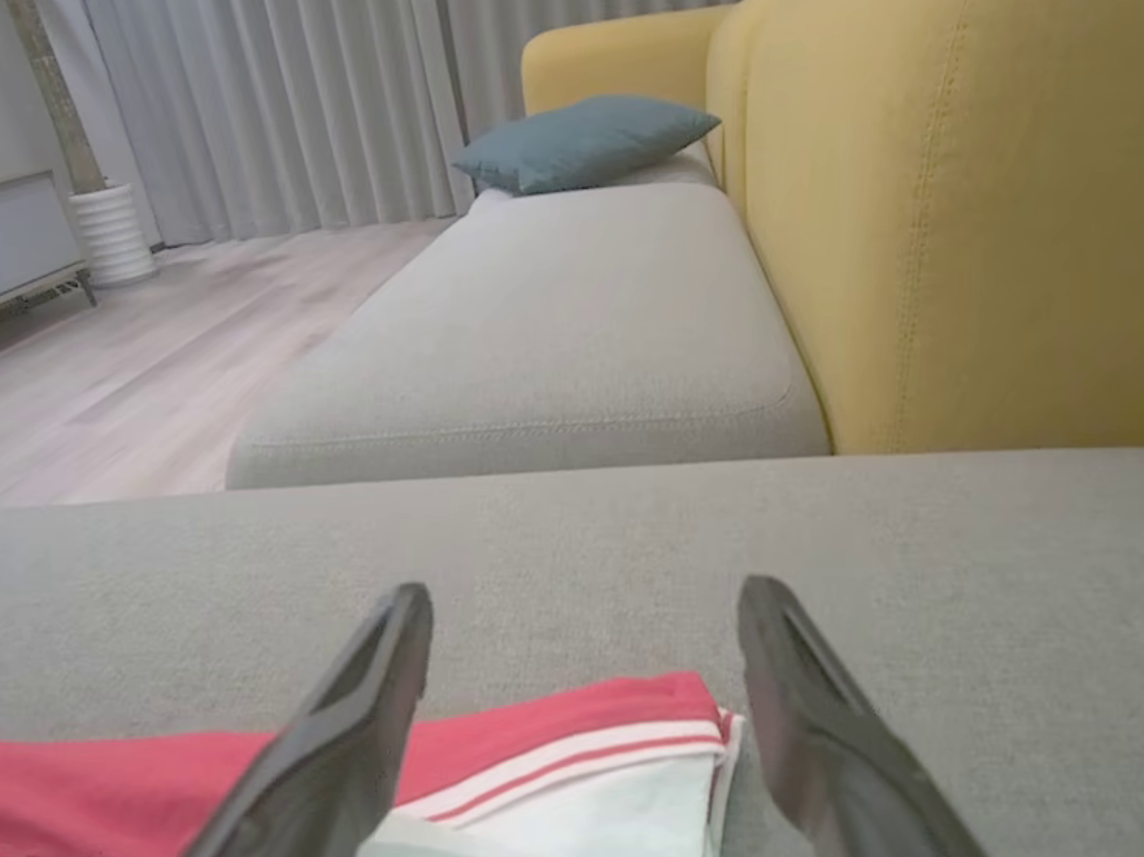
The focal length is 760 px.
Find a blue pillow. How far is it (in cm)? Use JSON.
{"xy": [563, 151], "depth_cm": 159.3}
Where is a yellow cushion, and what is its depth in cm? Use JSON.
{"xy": [1073, 107], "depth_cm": 44.3}
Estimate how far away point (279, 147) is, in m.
3.60
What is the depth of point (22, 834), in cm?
26.0
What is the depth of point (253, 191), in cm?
372.7
